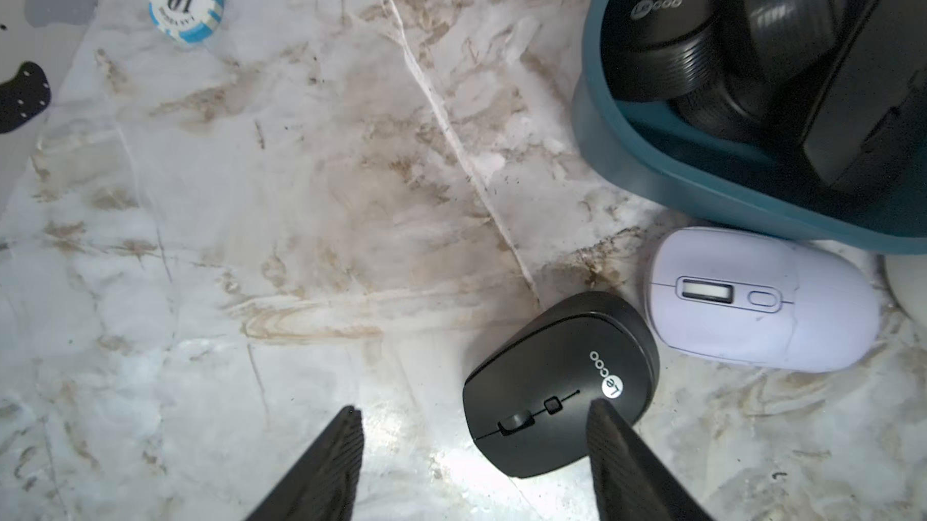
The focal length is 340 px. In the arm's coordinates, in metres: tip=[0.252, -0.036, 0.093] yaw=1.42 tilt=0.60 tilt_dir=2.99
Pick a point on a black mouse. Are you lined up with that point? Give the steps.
Black mouse: pixel (557, 387)
Where the gripper would land if lowered vertically: (468, 351)
Error right in the image ≈ 0.040 m
Error up in the image ≈ -0.008 m
Image right, in the arm's axes = (cos(yaw), sin(yaw)) = (cos(1.42), sin(1.42)) = (0.150, 0.989)
Image up, in the arm's axes = (-sin(yaw), cos(yaw)) = (-0.989, 0.150)
Move = error right × image right + error up × image up = 0.040 × (0.150, 0.989) + (-0.008) × (-0.989, 0.150) = (0.014, 0.038) m
Goal = tip + move = (0.252, -0.036) + (0.014, 0.038) = (0.266, 0.002) m
Length of the move = √(0.014² + 0.038²) = 0.040 m
Lined up (within 0.02 m)? 0.040 ≥ 0.02, so no
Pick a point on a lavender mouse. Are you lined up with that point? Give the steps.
Lavender mouse: pixel (758, 302)
Where the gripper would land if lowered vertically: (468, 351)
Error right in the image ≈ 0.125 m
Error up in the image ≈ 0.027 m
Image right, in the arm's axes = (cos(yaw), sin(yaw)) = (cos(1.42), sin(1.42)) = (0.150, 0.989)
Image up, in the arm's axes = (-sin(yaw), cos(yaw)) = (-0.989, 0.150)
Move = error right × image right + error up × image up = 0.125 × (0.150, 0.989) + 0.027 × (-0.989, 0.150) = (-0.008, 0.128) m
Goal = tip + move = (0.252, -0.036) + (-0.008, 0.128) = (0.244, 0.092) m
Length of the move = √((-0.008)² + 0.128²) = 0.128 m
Lined up (within 0.02 m)? 0.128 ≥ 0.02, so no
